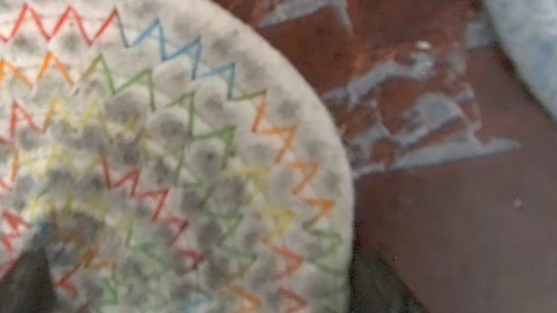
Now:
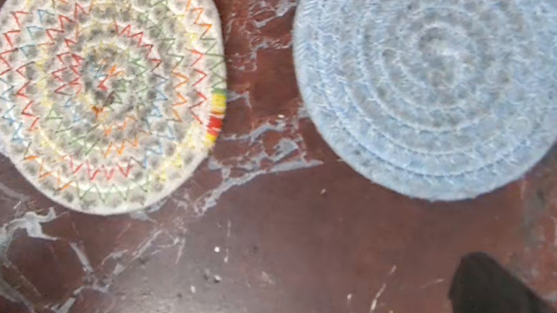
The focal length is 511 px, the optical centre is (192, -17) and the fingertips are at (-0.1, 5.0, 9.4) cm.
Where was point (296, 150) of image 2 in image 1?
[457, 118]
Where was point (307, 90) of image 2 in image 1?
out of view
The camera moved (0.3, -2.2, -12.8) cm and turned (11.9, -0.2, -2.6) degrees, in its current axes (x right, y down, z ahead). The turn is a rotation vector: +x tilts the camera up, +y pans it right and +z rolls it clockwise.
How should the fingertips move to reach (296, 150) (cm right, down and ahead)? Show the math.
Same point in image 1: (457, 118)
Lens distortion: small
Without the rotation = (457, 118) rotated by (-11.9, 0.2, 2.6) degrees = (472, 254)
Shift in x = 472 − 296 = 176 px
Pixels from centre = 472 − 192 = 280 px
Depth = (focal length × move right − pixels from centre × move ahead) ÷ shift = (511 × 0.3 − 280 × (-12.8)) ÷ 176 = (153.3 − (-3584)) ÷ 176 = 3737.3 ÷ 176 = 21.2 cm
Right of the camera ≈ 4.3 cm
Down from the camera ≈ 6.5 cm
Offset = (right, down, depth) − fingertips = (4.3, 6.5, 21.2) − (-0.1, 5.0, 9.4) = (4.4, 1.5, 11.8) cm
Between the fingers? no
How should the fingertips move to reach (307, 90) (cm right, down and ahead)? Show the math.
Same point in image 1: out of view, so can't triangulate
Estimated depth ≈ 20.6 cm
Right of the camera ≈ 4.7 cm
Down from the camera ≈ 4.1 cm
Offset = (right, down, depth) − fingertips = (4.7, 4.1, 20.6) − (-0.1, 5.0, 9.4) = (4.8, -0.9, 11.2) cm
Between the fingers? no
